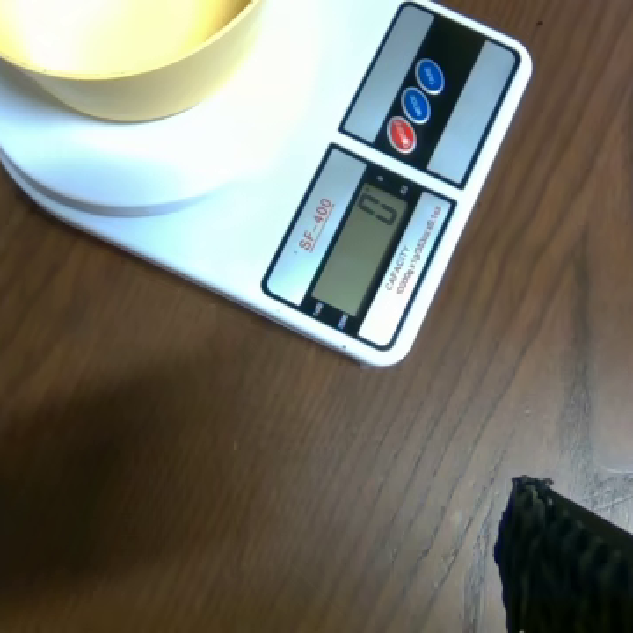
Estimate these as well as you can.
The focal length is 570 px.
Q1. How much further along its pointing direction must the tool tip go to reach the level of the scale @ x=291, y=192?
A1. 15.4 centimeters or so.

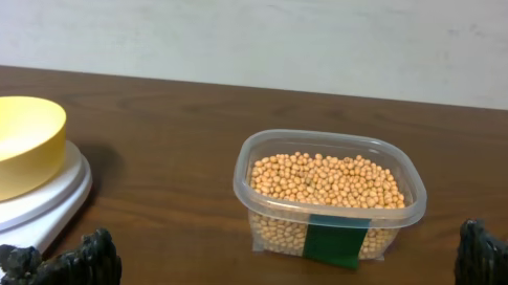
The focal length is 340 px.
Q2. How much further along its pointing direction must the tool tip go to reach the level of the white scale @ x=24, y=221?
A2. 14.8 centimeters or so.

